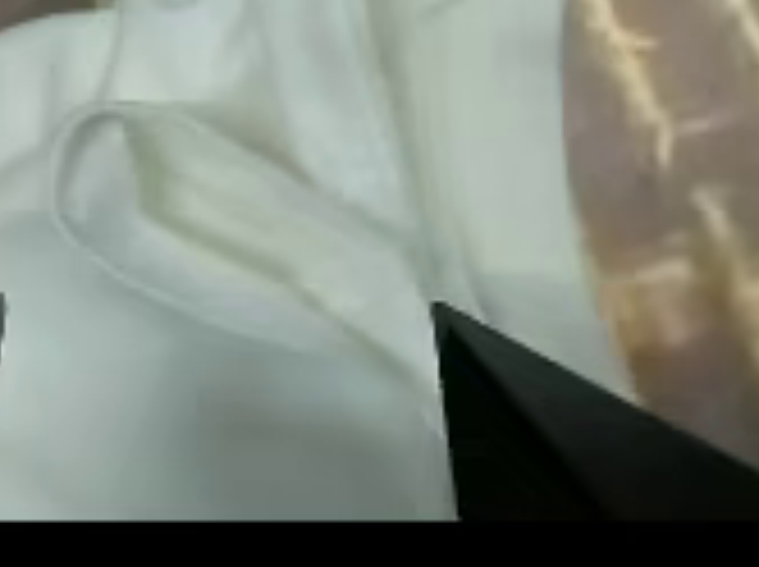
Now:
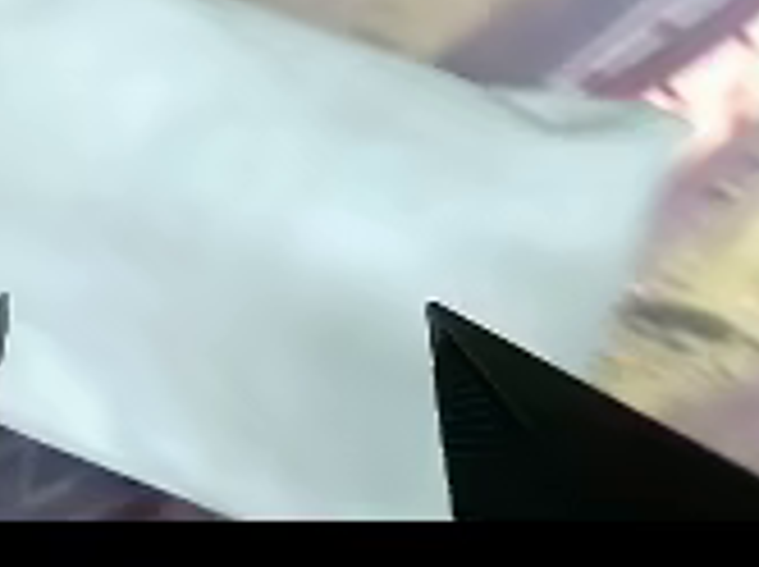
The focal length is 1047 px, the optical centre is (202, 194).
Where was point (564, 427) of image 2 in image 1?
on the gripper
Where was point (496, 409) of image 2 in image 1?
on the gripper
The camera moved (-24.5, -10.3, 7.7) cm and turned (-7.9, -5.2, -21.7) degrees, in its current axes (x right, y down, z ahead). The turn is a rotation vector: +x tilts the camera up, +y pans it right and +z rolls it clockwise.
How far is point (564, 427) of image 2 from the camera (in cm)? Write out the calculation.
In image 1: it moves with the camera, so can't triangulate
Depth by eye ≈ 14.6 cm
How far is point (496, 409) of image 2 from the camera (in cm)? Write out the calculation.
In image 1: it moves with the camera, so can't triangulate
Depth by eye ≈ 16.3 cm
